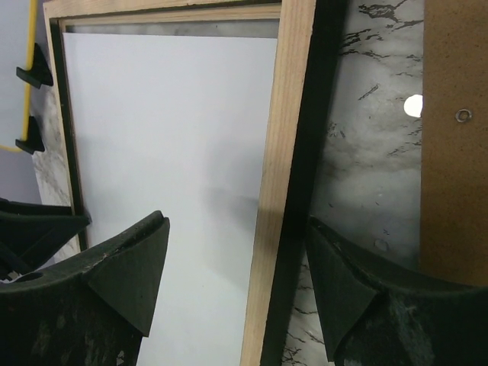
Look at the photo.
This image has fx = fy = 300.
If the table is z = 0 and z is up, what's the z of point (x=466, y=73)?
0.00 m
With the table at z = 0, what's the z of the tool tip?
0.03 m
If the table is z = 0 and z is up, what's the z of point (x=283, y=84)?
0.02 m
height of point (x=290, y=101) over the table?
0.02 m
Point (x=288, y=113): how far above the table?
0.02 m
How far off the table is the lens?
0.12 m
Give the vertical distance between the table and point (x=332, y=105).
0.00 m
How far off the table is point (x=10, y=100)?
0.04 m
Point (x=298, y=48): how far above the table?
0.02 m
